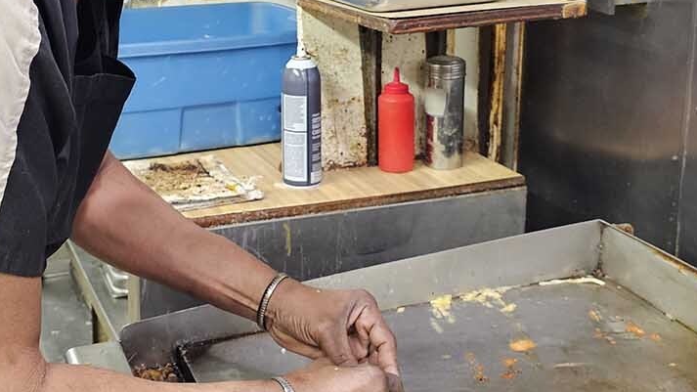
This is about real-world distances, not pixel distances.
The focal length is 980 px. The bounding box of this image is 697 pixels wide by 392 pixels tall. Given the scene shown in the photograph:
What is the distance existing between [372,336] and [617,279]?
585 mm

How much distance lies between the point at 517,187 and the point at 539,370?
0.76 meters

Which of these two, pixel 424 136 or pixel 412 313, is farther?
pixel 424 136

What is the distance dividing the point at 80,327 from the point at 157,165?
3.96 ft

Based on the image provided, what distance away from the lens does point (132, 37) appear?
2895 mm

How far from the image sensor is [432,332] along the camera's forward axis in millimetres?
1666

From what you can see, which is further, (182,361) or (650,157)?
(650,157)

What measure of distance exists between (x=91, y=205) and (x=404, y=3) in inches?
30.7

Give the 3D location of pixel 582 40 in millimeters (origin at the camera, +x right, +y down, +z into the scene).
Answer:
(503, -339, 2157)

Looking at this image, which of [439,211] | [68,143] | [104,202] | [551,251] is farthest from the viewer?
[439,211]

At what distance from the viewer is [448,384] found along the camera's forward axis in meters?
1.51

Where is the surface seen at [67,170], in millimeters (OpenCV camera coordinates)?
(-314, -28, 1076)

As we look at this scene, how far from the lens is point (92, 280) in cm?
268

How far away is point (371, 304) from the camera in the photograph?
148cm

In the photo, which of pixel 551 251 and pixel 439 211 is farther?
pixel 439 211

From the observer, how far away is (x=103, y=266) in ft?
8.52

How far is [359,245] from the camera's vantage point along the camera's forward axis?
7.07ft

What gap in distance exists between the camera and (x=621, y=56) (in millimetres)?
2043

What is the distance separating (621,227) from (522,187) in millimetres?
375

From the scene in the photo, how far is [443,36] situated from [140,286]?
95cm

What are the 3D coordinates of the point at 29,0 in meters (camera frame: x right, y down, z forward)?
(-0.28, -0.17, 0.83)

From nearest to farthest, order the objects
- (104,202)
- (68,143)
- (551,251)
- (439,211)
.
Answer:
(68,143), (104,202), (551,251), (439,211)

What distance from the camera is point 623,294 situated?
1789 millimetres
